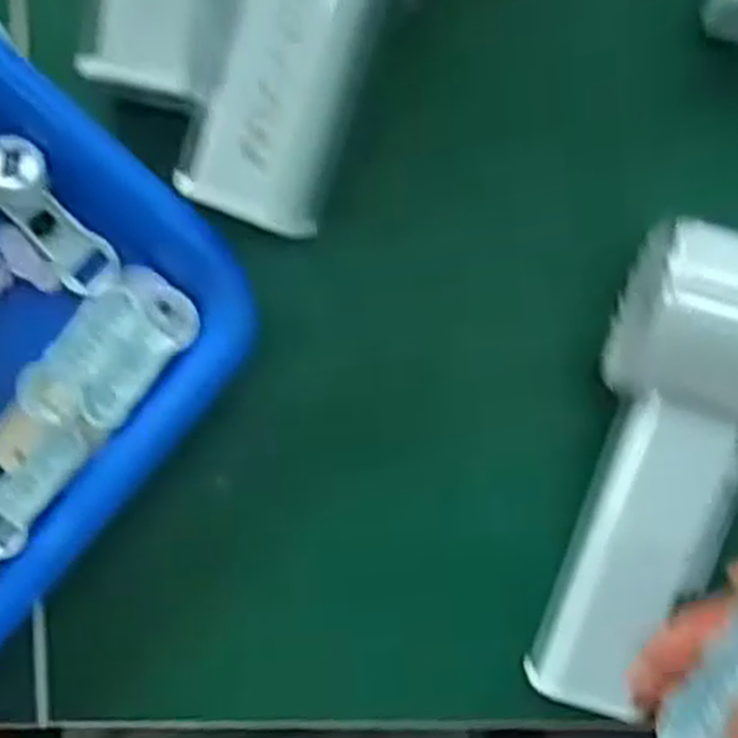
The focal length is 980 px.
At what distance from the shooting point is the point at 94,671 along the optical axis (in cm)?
34.0

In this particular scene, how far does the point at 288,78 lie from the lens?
0.289m

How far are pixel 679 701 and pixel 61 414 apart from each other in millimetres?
211

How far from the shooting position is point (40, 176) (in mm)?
327

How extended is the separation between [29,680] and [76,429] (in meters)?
0.092

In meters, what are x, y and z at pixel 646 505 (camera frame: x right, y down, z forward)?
(0.086, 0.044, 0.308)

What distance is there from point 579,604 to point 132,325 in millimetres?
170

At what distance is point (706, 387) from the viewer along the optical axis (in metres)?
0.301

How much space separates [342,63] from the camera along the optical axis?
29.2 cm

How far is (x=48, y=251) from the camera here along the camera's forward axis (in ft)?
1.087

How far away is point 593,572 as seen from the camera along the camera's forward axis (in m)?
0.310

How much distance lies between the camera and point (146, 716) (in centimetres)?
35.1

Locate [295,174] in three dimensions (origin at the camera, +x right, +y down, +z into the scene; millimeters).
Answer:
(-21, -52, 296)

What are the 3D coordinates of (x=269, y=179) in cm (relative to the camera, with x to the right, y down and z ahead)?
(-2.9, -5.1, 29.5)

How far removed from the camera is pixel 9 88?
1.065 ft

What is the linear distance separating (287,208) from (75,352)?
85 millimetres
